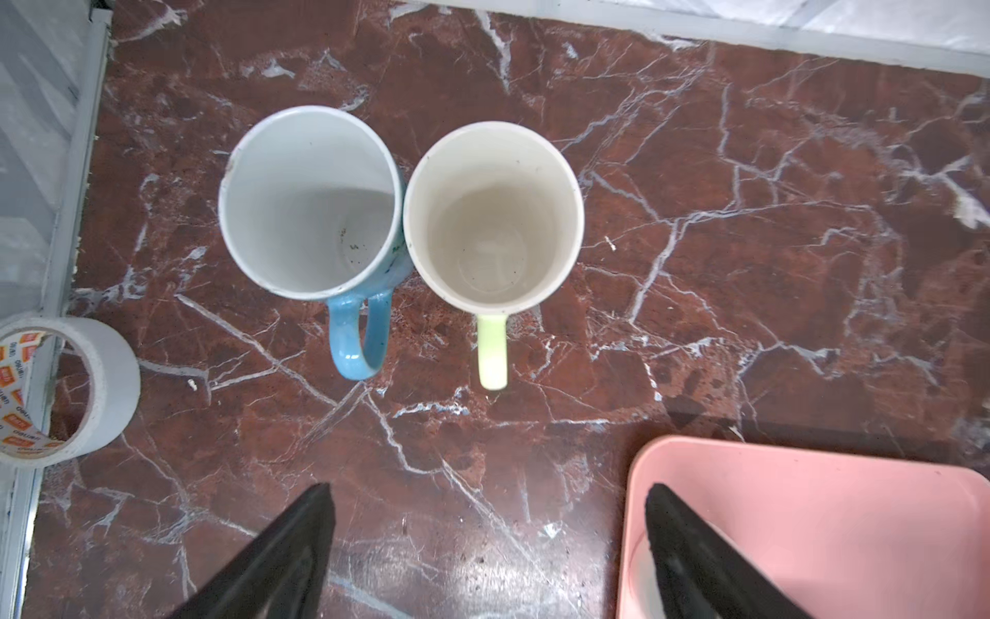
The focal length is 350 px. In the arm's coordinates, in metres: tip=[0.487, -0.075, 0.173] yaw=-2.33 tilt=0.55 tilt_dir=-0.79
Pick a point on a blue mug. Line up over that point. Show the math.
Blue mug: pixel (311, 204)
Spot straight below the gripper: (486, 401)
Offset right in the image ≈ -0.104 m
Offset up in the image ≈ 0.118 m
Image right, in the arm's axes = (cos(yaw), sin(yaw)) = (cos(-2.33), sin(-2.33)) = (-0.688, -0.725)
Image up, in the arm's axes = (-sin(yaw), cos(yaw)) = (0.725, -0.688)
Move = offset right * image right + offset up * image up = -0.104 * (-0.688, -0.725) + 0.118 * (0.725, -0.688) = (0.157, -0.006) m
New position = tip + move = (0.487, -0.075) + (0.157, -0.006) = (0.644, -0.081) m
Length of the move = sqrt(0.157^2 + (-0.006)^2) = 0.157 m
Lined up to begin with (within 0.02 m)? 0.157 >= 0.02, so no
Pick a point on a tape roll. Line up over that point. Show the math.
Tape roll: pixel (107, 386)
Spot straight below the gripper: (486, 401)
Offset right in the image ≈ -0.254 m
Offset up in the image ≈ 0.016 m
Image right, in the arm's axes = (cos(yaw), sin(yaw)) = (cos(-2.33), sin(-2.33)) = (-0.688, -0.725)
Image up, in the arm's axes = (-sin(yaw), cos(yaw)) = (0.725, -0.688)
Move = offset right * image right + offset up * image up = -0.254 * (-0.688, -0.725) + 0.016 * (0.725, -0.688) = (0.186, 0.173) m
New position = tip + move = (0.487, -0.075) + (0.186, 0.173) = (0.673, 0.098) m
Length of the move = sqrt(0.186^2 + 0.173^2) = 0.254 m
Lined up to begin with (within 0.02 m)? 0.254 >= 0.02, so no
